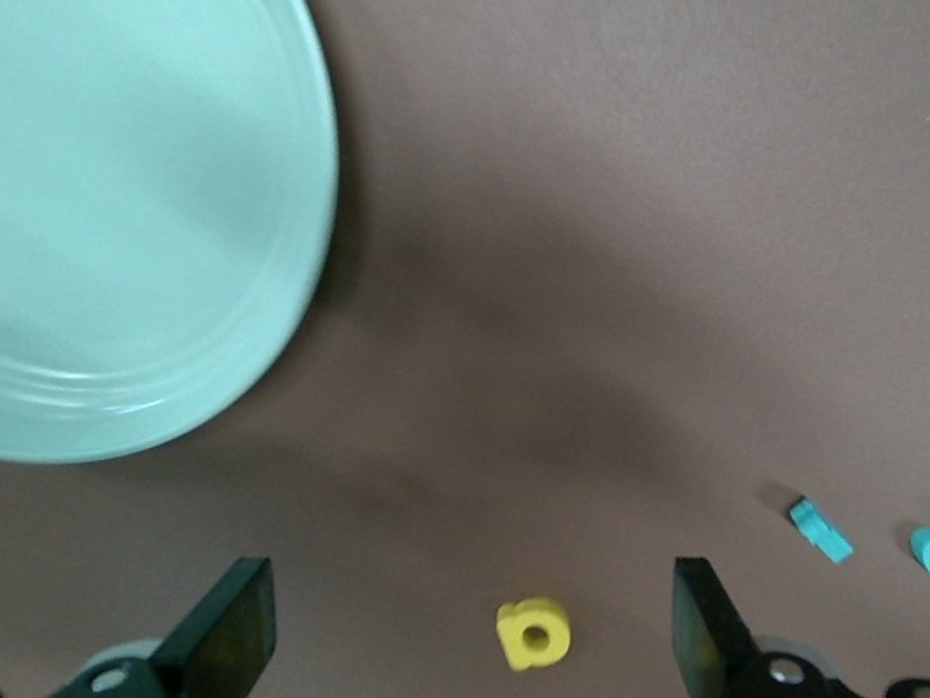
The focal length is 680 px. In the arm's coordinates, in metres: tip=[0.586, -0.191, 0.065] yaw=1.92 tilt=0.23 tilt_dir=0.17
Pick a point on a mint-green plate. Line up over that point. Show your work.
Mint-green plate: pixel (145, 132)
Going straight down, the gripper lands at: (495, 434)
Error right in the picture ≈ -0.102 m
Error up in the picture ≈ 0.102 m
Picture right, in the arm's axes = (cos(yaw), sin(yaw)) = (cos(1.92), sin(1.92)) = (-0.342, 0.940)
Picture up, in the arm's axes = (-sin(yaw), cos(yaw)) = (-0.940, -0.342)
Move = error right · picture right + error up · picture up = -0.102 · (-0.342, 0.940) + 0.102 · (-0.940, -0.342) = (-0.061, -0.131) m
New position = tip + move = (0.586, -0.191) + (-0.061, -0.131) = (0.525, -0.322) m
Length of the move = √((-0.061)² + (-0.131)²) = 0.145 m
Lined up already (within 0.02 m)? 0.145 ≥ 0.02, so no
